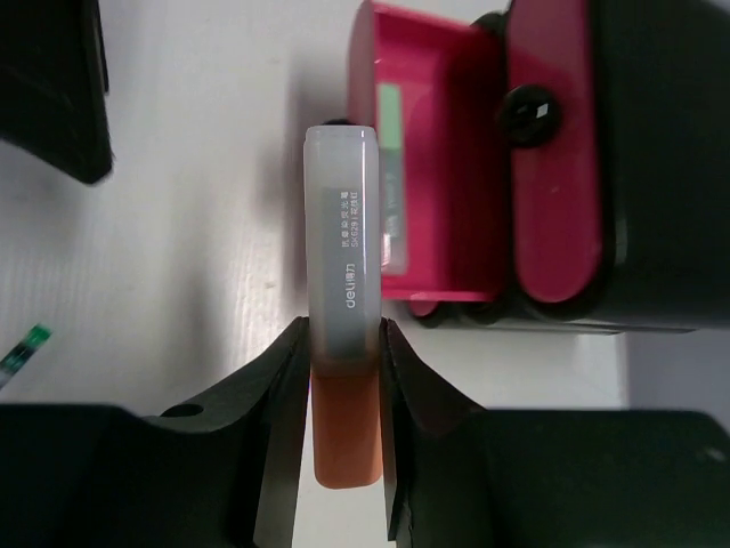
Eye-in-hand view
<question>In the actual world, point (711,57) is how far from point (497,401)?</question>
<answer>around 267 mm</answer>
<question>Which is the far one, point (497,401) or point (600,26)?</question>
<answer>point (497,401)</answer>
<question>Who's closer to the camera, point (711,57) or point (130,73)?</question>
<answer>point (711,57)</answer>
<question>need distance point (569,145) to point (17,206)</question>
<answer>around 298 mm</answer>
<question>Check whether the distance from the camera to point (17,206) is below 200 mm. True or false?</question>
<answer>false</answer>
<question>How far does point (429,306) lie from the point of view of this shot?</question>
<answer>around 311 mm</answer>
